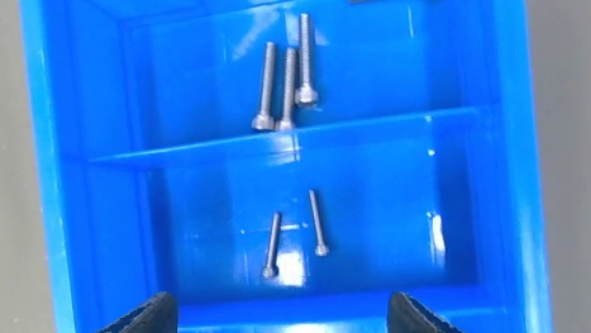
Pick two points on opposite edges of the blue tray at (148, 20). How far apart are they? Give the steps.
Physical span ≈ 19.8 cm
Edge pixels: (48, 247), (539, 205)
Apparent span = √((539 - 48)² + (247 - 205)²) = 493 px
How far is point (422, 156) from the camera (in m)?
0.259
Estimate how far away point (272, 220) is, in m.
0.275
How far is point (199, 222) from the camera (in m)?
0.283
